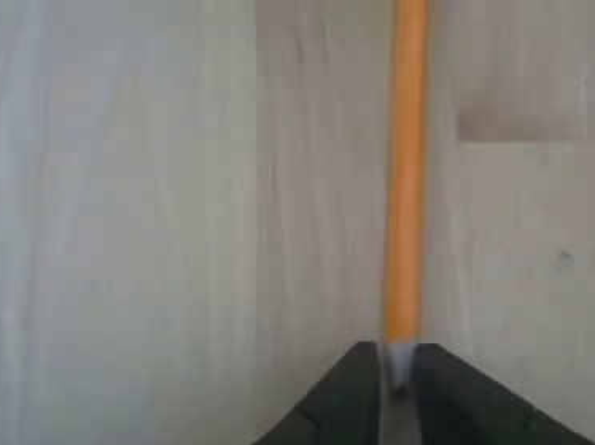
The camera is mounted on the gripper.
The move that takes the tool tip to the orange pencil, in its own frame, is 0.2 centimeters left, 1.1 centimeters up and 0.3 centimeters back.
